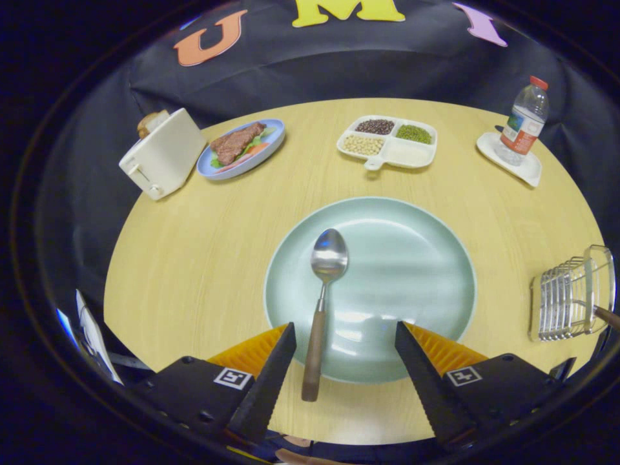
Question: What depth does the camera see the spoon at (323, 299) at? No need to be exact.
Answer: 7 in

Question: Estimate the camera's range to the spot at (486, 211). No need to be exact.
Answer: 8 in

Question: Where along the depth axis is the pale green plate at (409, 258), counting from the camera? No need to be exact.
Answer: 8 in

Question: How much more remote from the camera is the spot at (285, 199) than the spot at (265, 305)? No need to be exact.
Answer: 4 in

Question: Would you say the spot at (354, 154) sits under 9 in away from the camera? Yes or no?
Answer: no

